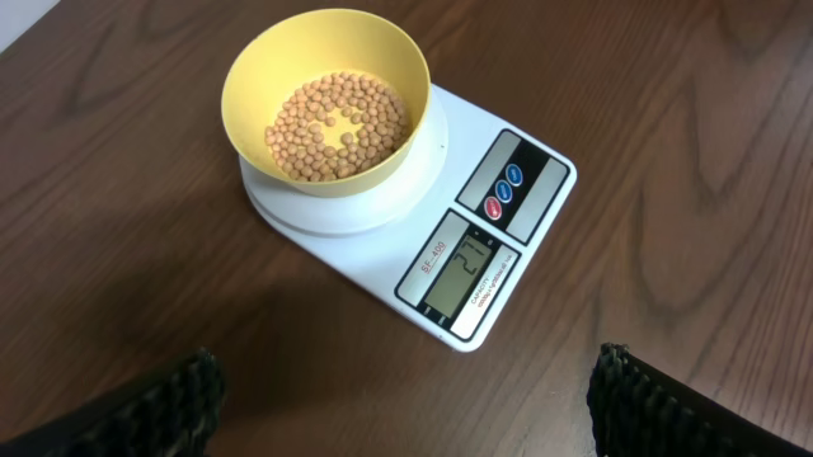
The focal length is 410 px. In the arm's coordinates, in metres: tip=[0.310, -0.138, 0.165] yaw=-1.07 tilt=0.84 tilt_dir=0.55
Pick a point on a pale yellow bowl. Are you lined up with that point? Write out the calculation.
Pale yellow bowl: pixel (325, 42)
Going straight down, the gripper lands at: (424, 388)
Offset right in the picture ≈ -0.060 m
Offset up in the picture ≈ 0.209 m
Picture right, in the arm's axes = (cos(yaw), sin(yaw)) = (cos(-1.07), sin(-1.07)) = (0.480, -0.877)
Picture up, in the arm's axes = (-sin(yaw), cos(yaw)) = (0.877, 0.480)
Move = offset right × picture right + offset up × picture up = -0.060 × (0.480, -0.877) + 0.209 × (0.877, 0.480) = (0.154, 0.153) m
New position = tip + move = (0.310, -0.138) + (0.154, 0.153) = (0.464, 0.015) m
Distance to move = √(0.154² + 0.153²) = 0.217 m
Lined up (within 0.02 m)? 0.217 ≥ 0.02, so no
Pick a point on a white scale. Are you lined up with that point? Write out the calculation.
White scale: pixel (430, 239)
Going straight down, the gripper lands at: (424, 388)
Offset right in the picture ≈ 0.005 m
Offset up in the picture ≈ 0.088 m
Picture right, in the arm's axes = (cos(yaw), sin(yaw)) = (cos(-1.07), sin(-1.07)) = (0.480, -0.877)
Picture up, in the arm's axes = (-sin(yaw), cos(yaw)) = (0.877, 0.480)
Move = offset right × picture right + offset up × picture up = 0.005 × (0.480, -0.877) + 0.088 × (0.877, 0.480) = (0.080, 0.038) m
New position = tip + move = (0.310, -0.138) + (0.080, 0.038) = (0.390, -0.100) m
Distance to move = √(0.080² + 0.038²) = 0.089 m
Lined up (within 0.02 m)? 0.089 ≥ 0.02, so no
